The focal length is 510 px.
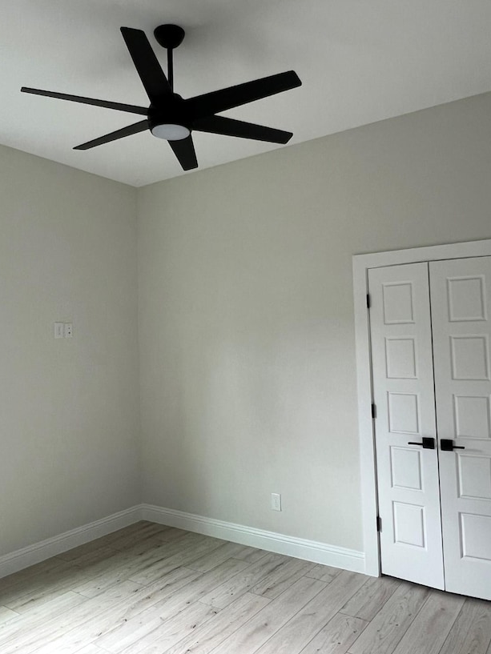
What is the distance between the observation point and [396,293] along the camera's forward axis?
3193mm

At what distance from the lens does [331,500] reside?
3.44 metres

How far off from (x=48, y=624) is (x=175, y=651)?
78 centimetres

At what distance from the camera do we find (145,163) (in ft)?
13.1

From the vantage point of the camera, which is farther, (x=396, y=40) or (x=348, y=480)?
(x=348, y=480)

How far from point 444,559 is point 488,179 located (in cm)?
222

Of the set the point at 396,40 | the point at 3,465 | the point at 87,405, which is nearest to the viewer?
the point at 396,40

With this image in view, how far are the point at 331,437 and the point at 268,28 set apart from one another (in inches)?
96.0

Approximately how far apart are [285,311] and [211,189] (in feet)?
4.02

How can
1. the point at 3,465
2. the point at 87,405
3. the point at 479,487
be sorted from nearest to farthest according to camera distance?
the point at 479,487 → the point at 3,465 → the point at 87,405

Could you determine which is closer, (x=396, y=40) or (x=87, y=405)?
(x=396, y=40)

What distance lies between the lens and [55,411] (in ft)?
12.5

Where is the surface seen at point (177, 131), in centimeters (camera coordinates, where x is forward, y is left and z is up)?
(220, 29, 85)

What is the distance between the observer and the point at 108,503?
4166 millimetres

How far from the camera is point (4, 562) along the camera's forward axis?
11.2ft

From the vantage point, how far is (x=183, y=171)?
4.20 m

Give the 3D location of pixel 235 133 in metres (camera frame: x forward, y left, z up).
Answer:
(2.31, 0.05, 0.88)

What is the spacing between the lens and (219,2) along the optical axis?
214 cm

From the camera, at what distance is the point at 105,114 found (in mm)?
3140

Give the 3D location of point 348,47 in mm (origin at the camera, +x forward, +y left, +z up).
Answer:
(2484, -502, 1369)

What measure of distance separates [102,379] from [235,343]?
1.17 m

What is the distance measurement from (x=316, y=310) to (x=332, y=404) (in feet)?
2.14

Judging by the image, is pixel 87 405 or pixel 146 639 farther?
pixel 87 405
